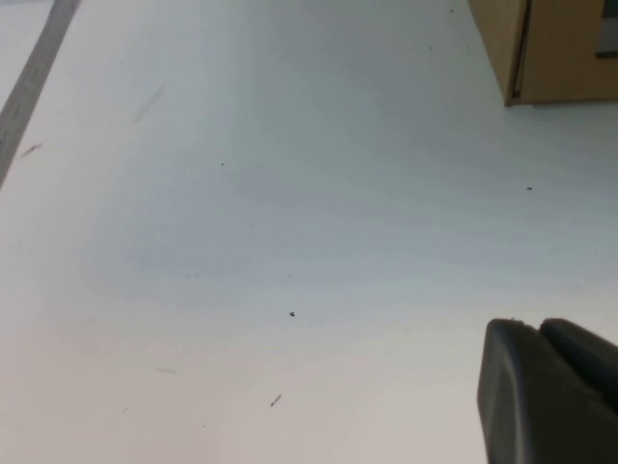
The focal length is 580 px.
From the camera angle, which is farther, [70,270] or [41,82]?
[41,82]

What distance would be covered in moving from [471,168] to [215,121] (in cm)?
19.6

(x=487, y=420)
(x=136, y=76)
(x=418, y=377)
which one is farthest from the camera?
(x=136, y=76)

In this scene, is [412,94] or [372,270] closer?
[372,270]

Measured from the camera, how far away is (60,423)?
25.9cm

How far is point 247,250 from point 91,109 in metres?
0.24

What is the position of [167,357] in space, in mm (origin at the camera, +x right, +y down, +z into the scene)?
(-65, 56, 281)

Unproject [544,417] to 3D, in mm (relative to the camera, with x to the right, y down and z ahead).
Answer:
(33, 24, 81)

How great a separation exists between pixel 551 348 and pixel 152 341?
224 millimetres

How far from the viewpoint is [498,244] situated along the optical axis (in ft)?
1.05

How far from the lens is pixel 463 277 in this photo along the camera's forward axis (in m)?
0.30

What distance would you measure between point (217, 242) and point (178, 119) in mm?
158

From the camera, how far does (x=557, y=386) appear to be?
0.09m

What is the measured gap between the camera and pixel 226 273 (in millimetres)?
322

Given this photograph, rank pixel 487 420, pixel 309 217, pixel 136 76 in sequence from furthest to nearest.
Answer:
pixel 136 76, pixel 309 217, pixel 487 420

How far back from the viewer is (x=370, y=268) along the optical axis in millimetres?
315

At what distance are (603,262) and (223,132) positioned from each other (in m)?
0.27

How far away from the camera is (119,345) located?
290mm

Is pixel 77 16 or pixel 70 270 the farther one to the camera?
pixel 77 16

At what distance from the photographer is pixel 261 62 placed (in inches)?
20.60

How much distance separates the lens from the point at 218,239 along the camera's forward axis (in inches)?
13.56

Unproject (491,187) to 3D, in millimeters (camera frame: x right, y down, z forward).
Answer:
(115, -32, 358)

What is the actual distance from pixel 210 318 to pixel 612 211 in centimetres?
23.1
